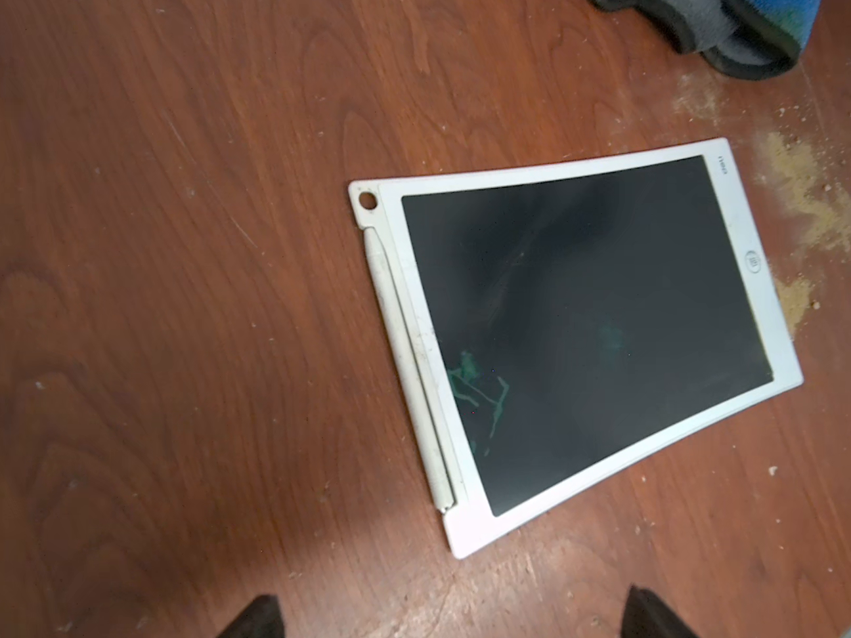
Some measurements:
**Question:** Is the white-framed tablet closer to the image's left edge than to its right edge?
(A) yes
(B) no
**Answer:** B

**Question:** Would a small rightward shift of the gripper, as seen by the wrist camera, take it away from or toward the white-framed tablet?
(A) away from
(B) toward
**Answer:** B

**Question:** Seen from the wrist camera, if a straight sideways move brings the gripper against the fluffy blue cleaning mitt, which side of the fluffy blue cleaning mitt, left or right, stays untouched?
(A) right
(B) left
**Answer:** A

**Question:** Swinging the camera left or right: which one points it more away from the fluffy blue cleaning mitt?
(A) right
(B) left
**Answer:** B

